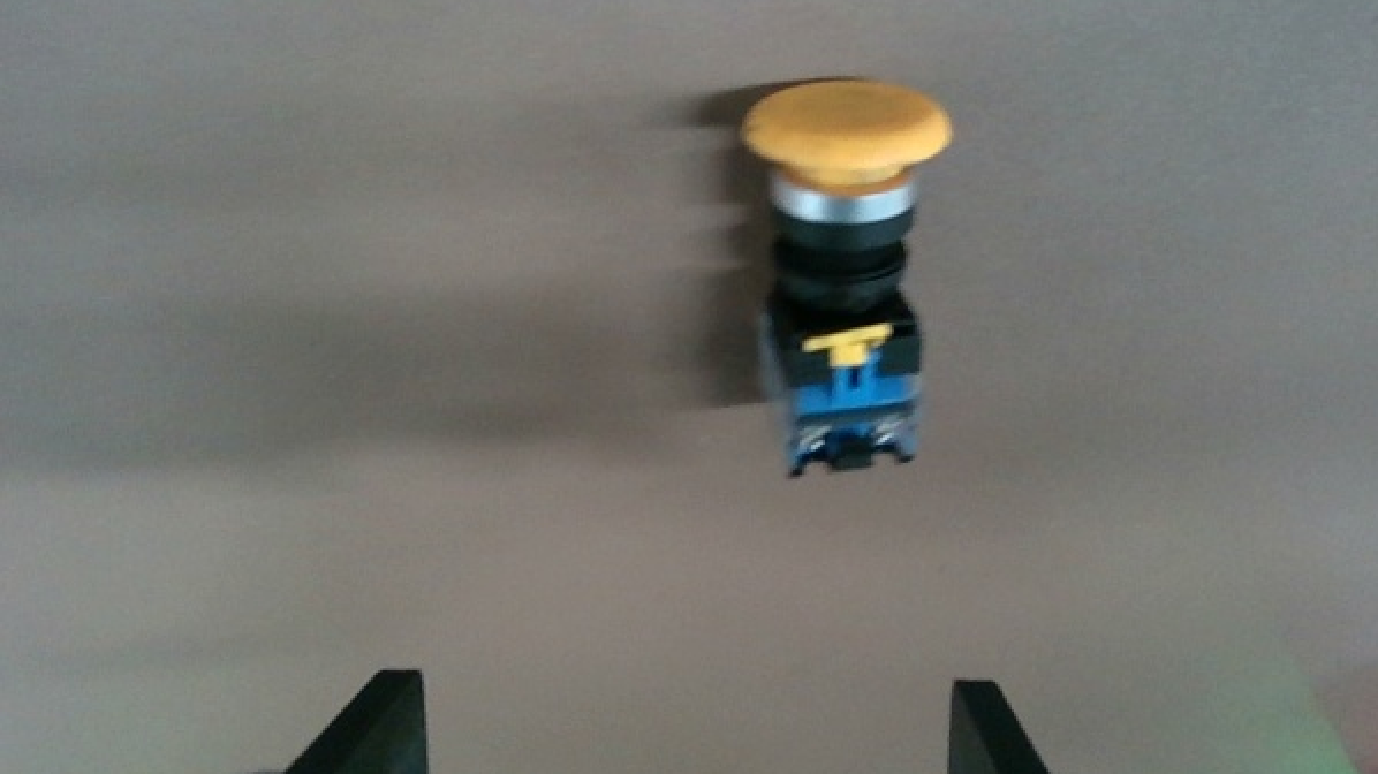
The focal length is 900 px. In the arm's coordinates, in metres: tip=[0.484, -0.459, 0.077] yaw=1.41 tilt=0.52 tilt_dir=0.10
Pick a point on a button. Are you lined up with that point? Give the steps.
Button: at (844, 323)
Going straight down, the gripper lands at: (655, 452)
Error right in the image ≈ 0.040 m
Error up in the image ≈ 0.054 m
Image right, in the arm's axes = (cos(yaw), sin(yaw)) = (cos(1.41), sin(1.41)) = (0.160, 0.987)
Image up, in the arm's axes = (-sin(yaw), cos(yaw)) = (-0.987, 0.160)
Move = error right × image right + error up × image up = 0.040 × (0.160, 0.987) + 0.054 × (-0.987, 0.160) = (-0.047, 0.048) m
Target = tip + move = (0.484, -0.459) + (-0.047, 0.048) = (0.437, -0.411) m
Length of the move = √((-0.047)² + 0.048²) = 0.067 m
Lined up (within 0.02 m)? 0.067 ≥ 0.02, so no
